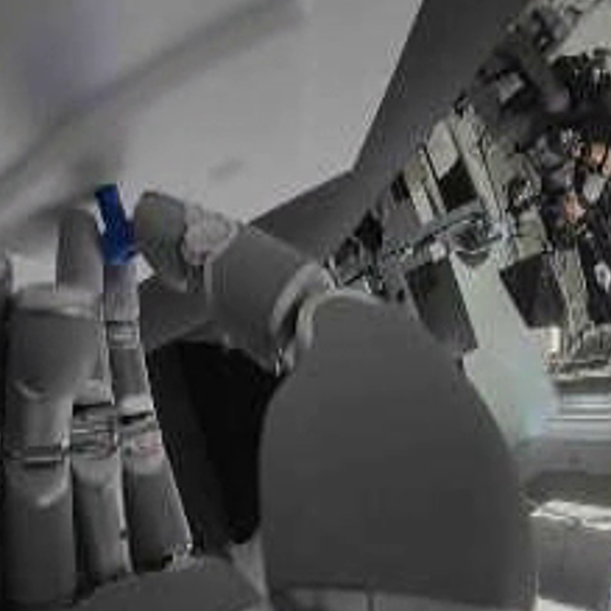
**Question:** What's the depth of the surface at (255,185) in this frame, in inches? A rough figure will do.
**Answer:** Roughly 8 inches.

**Question:** What's the depth of the surface at (489,383) in this frame, in inches? A rough figure will do.
**Answer:** Roughly 126 inches.

**Question:** What's the depth of the surface at (503,308) in this frame, in inches? A rough figure will do.
**Answer:** Roughly 121 inches.

